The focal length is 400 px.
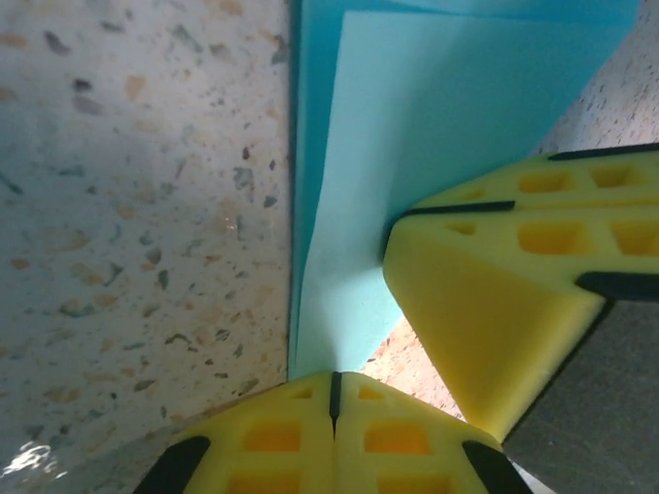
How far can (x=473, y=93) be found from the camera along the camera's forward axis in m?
0.080

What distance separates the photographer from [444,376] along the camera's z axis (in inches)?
2.91

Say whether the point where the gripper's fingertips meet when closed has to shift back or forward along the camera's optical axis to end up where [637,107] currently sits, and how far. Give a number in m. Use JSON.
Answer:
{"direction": "forward", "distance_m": 0.051}

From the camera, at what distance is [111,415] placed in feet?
0.199

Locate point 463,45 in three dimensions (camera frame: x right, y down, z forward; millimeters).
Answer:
(25, -37, 73)

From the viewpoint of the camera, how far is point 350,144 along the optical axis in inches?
2.60

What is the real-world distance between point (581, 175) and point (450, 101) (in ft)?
0.097

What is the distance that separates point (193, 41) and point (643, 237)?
0.070 m

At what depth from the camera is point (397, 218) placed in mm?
82

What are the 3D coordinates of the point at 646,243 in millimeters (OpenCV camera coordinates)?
(49, 0, 61)

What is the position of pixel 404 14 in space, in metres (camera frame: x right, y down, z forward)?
(0.012, -0.036, 0.062)

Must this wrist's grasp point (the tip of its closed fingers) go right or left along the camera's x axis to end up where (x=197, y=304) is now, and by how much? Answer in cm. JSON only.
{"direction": "left", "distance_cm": 2.2}

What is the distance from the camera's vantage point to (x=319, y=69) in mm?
57

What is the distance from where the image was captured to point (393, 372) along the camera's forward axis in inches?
4.42

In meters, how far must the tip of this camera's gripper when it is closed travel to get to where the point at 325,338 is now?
0.017

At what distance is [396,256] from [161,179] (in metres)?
0.046

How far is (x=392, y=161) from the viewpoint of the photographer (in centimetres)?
7.4

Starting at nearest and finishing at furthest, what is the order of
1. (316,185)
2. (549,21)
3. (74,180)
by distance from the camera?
(74,180), (316,185), (549,21)

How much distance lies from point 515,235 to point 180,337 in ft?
0.184

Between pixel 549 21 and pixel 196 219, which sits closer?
pixel 196 219

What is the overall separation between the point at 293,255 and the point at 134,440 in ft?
0.133

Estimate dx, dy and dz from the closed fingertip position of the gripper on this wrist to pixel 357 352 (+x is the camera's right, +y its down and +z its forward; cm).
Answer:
(0.5, -0.9, 0.2)

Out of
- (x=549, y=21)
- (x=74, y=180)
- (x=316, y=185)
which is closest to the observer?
(x=74, y=180)

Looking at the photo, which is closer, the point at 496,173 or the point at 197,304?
the point at 197,304

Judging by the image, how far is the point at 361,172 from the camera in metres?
0.070

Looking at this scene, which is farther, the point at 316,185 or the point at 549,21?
the point at 549,21
